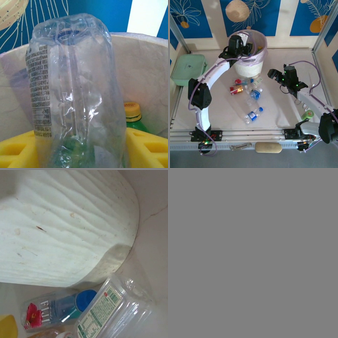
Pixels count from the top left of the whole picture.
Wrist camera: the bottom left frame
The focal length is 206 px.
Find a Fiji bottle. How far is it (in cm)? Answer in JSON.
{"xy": [53, 310], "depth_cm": 30.5}
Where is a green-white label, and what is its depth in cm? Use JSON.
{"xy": [100, 316], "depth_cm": 23.9}
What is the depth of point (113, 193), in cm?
25.9
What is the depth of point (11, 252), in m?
0.186
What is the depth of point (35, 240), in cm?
19.1
